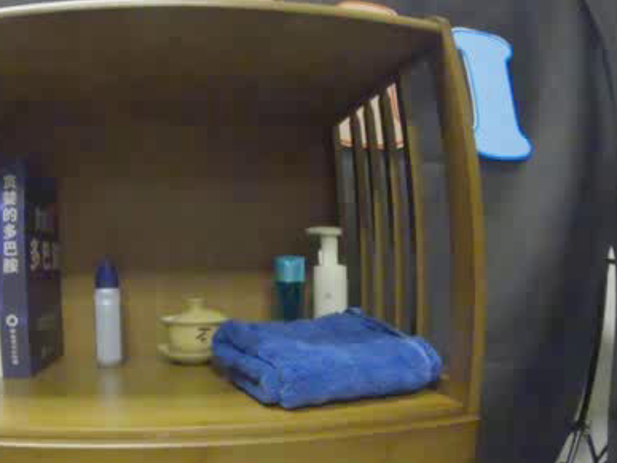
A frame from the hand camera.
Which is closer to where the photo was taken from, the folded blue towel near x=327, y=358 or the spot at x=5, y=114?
folded blue towel near x=327, y=358

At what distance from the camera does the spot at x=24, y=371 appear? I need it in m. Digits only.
0.496

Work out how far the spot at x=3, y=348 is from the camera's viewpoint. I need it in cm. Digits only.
49.3

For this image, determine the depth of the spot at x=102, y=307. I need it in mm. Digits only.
589

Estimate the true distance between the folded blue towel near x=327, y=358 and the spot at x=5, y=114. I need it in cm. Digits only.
51.2

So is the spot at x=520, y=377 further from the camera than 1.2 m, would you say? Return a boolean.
false

